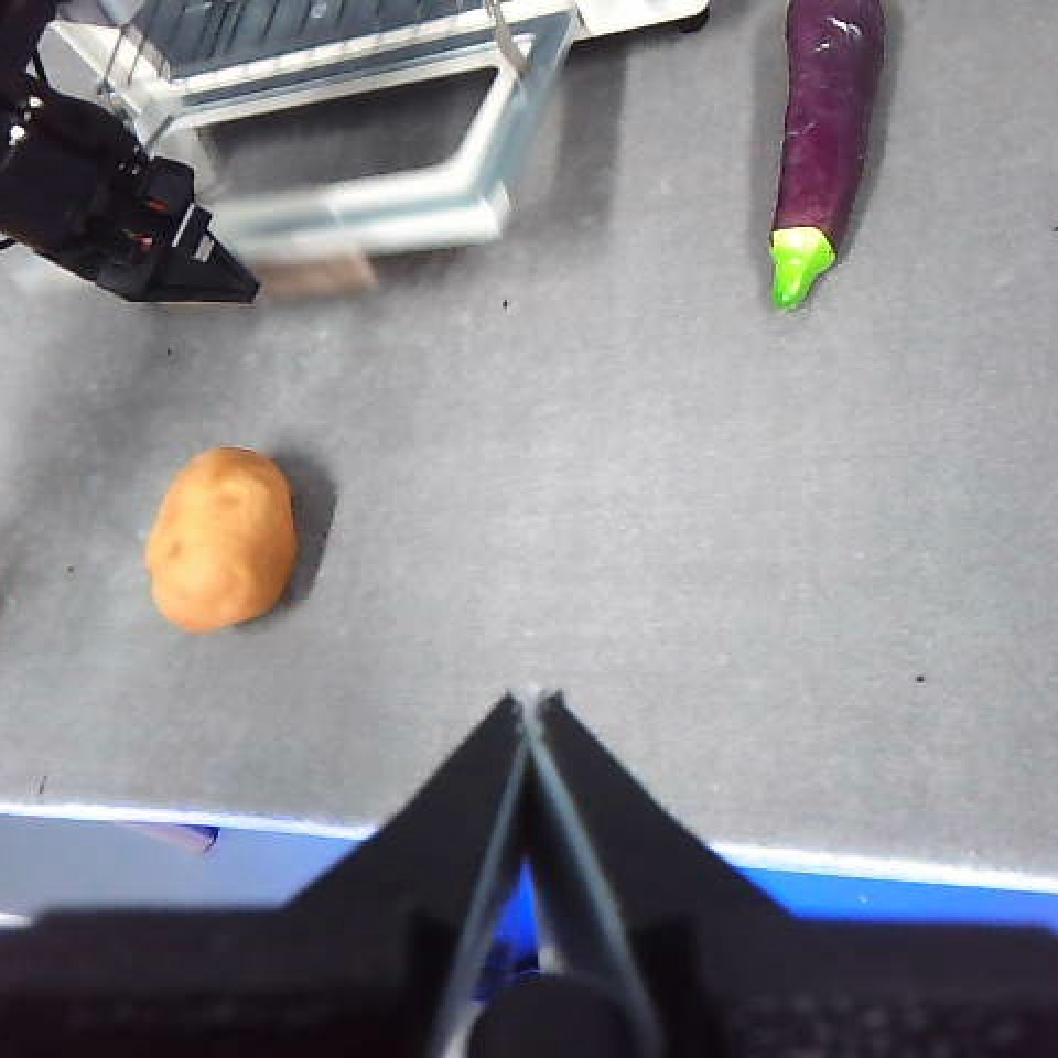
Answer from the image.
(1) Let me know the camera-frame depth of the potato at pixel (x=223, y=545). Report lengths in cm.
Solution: That's 44.2 centimetres.
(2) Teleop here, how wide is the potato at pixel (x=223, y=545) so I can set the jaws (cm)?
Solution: Just about 6.5 centimetres.
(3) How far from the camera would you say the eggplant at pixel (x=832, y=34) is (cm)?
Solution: It's about 43.3 centimetres away.
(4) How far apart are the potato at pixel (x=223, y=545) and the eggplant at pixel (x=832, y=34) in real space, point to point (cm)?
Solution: Estimated: 34.8 centimetres.
